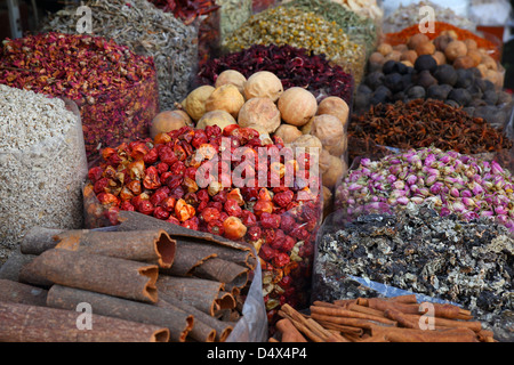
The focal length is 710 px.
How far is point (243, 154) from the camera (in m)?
0.73
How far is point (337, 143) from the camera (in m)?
0.88
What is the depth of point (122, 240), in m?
0.60
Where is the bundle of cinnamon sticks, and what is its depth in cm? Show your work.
Location: (379, 322)
Endpoints: (279, 322), (491, 333)
Apparent span = √((491 − 279)² + (333 − 322)²) = 212 px
Physical span ≈ 17.9 cm
Depth = focal length × physical span ÷ apparent span = 710 × 17.9 ÷ 212 = 59.9 cm
